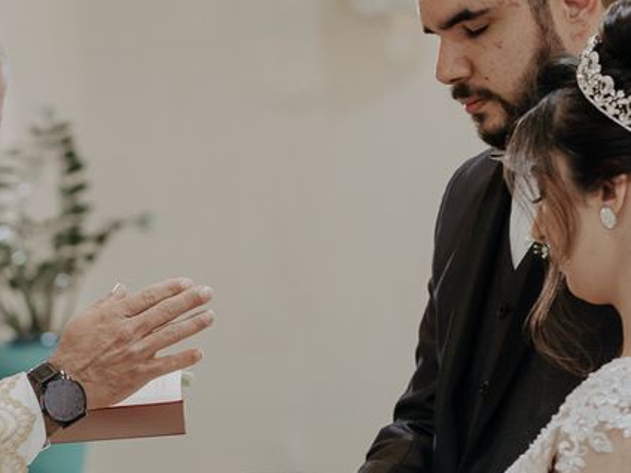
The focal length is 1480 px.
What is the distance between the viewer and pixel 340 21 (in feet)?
26.0

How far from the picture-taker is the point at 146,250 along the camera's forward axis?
27.1ft

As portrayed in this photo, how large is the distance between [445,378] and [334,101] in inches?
214

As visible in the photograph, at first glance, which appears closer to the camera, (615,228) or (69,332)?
(615,228)

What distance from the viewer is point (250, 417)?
8.04 m

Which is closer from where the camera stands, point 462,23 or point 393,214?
point 462,23

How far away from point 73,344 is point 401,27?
555 cm

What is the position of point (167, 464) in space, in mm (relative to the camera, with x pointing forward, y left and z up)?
(8223, 828, -1278)

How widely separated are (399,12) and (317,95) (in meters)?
0.62

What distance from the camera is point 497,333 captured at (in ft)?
8.21

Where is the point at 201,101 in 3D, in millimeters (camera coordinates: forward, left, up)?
(8176, 630, 745)

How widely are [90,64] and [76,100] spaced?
0.23 m

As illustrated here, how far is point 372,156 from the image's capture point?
7.83 meters

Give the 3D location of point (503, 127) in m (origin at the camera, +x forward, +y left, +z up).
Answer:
(2.58, -0.33, 0.19)

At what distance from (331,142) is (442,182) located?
0.66m

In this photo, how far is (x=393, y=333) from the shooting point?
7798mm

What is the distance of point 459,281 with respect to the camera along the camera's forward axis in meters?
2.63

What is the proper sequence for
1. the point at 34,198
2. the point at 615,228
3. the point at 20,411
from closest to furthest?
1. the point at 615,228
2. the point at 20,411
3. the point at 34,198

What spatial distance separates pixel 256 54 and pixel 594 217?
20.6ft

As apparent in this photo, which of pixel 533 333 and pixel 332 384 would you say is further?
pixel 332 384

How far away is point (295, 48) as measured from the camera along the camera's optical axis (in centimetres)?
797

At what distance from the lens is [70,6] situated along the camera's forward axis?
8265mm

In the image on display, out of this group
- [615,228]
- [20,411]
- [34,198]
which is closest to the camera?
[615,228]
